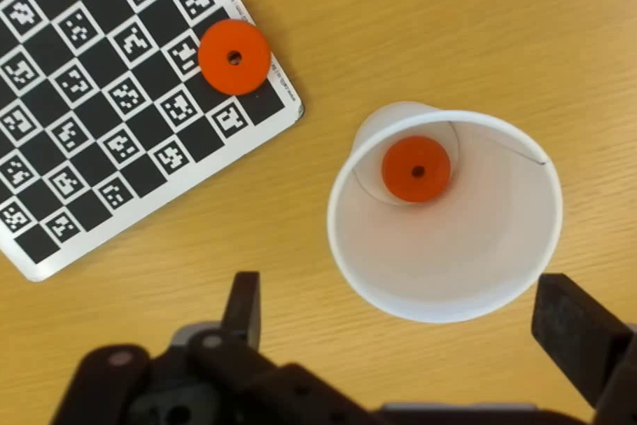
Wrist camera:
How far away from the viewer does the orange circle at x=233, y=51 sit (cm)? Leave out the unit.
26

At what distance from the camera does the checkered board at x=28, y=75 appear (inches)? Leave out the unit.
11

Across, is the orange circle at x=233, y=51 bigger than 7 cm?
no

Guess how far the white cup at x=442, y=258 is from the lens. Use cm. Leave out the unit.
24

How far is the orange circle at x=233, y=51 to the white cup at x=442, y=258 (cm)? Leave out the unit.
15

